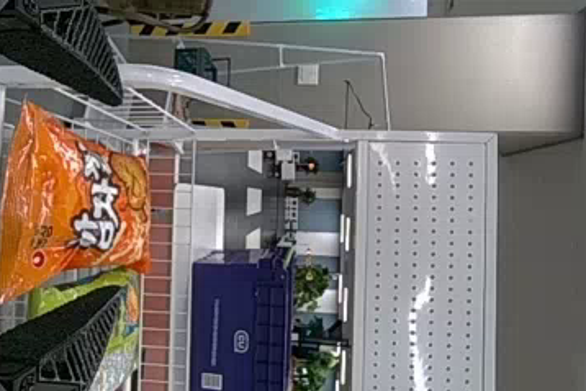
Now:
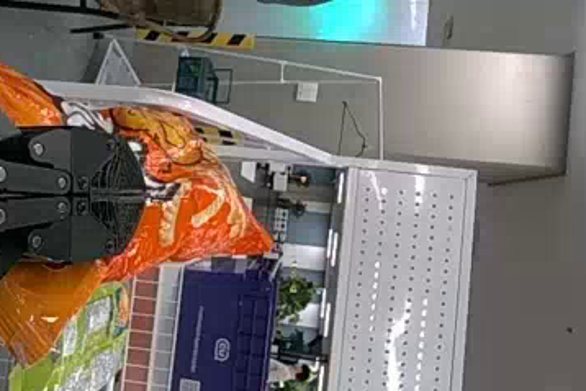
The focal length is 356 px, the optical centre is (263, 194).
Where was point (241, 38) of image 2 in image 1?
[236, 25]
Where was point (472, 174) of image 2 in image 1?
[491, 137]
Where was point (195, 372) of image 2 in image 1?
[216, 365]
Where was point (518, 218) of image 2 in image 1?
[535, 187]
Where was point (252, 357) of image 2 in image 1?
[273, 347]
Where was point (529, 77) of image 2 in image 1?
[539, 40]
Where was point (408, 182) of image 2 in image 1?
[422, 151]
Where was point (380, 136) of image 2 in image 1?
[387, 114]
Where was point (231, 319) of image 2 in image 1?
[248, 311]
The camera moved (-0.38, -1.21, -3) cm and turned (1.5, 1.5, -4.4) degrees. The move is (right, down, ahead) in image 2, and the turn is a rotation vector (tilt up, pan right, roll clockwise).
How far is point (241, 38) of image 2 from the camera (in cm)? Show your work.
Same point in image 1: (236, 25)
Lens distortion: small
Without the rotation = (236, 25) rotated by (-1.5, -1.5, 4.4) degrees = (240, 34)
Shift in y = 34 - 38 = -4 px, too small to triangulate
Depth ~ 225.3 cm
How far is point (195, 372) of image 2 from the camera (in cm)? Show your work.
Same point in image 1: (216, 365)
Lens distortion: small
Without the rotation = (216, 365) rotated by (-1.5, -1.5, 4.4) degrees = (192, 373)
Shift in x = 192 - 195 = -3 px, too small to triangulate
Depth ~ 117.7 cm
